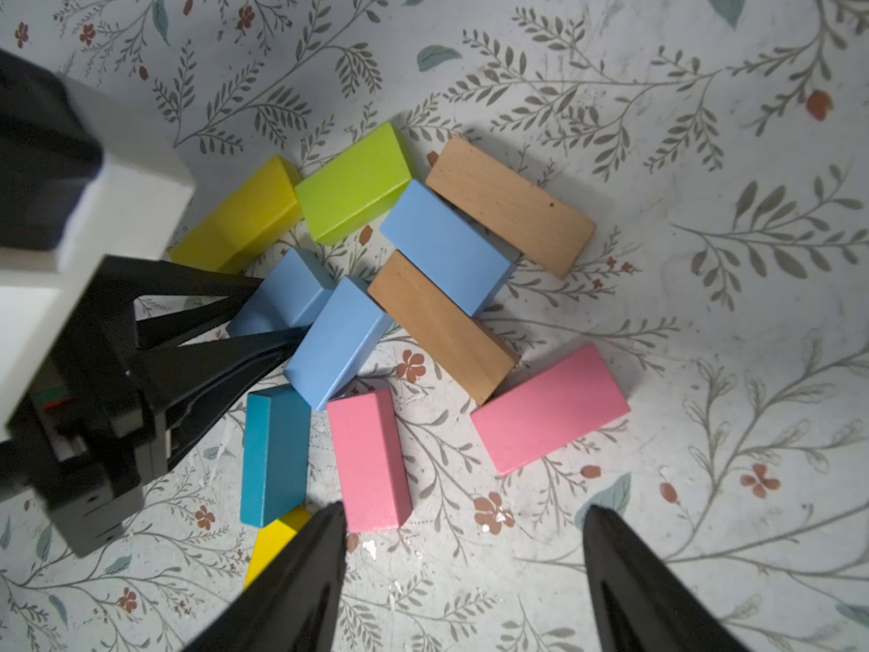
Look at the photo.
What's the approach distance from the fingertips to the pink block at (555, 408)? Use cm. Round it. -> ~6 cm
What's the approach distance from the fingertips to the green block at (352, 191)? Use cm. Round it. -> ~12 cm
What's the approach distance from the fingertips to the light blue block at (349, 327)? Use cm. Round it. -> ~10 cm
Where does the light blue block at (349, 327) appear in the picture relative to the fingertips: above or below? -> above
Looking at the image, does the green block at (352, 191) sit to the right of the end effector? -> no
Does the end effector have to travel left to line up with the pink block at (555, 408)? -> no
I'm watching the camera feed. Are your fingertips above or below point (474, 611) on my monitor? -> above
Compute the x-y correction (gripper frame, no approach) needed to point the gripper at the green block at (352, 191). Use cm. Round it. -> left 6 cm / up 6 cm
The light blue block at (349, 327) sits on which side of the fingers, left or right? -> left
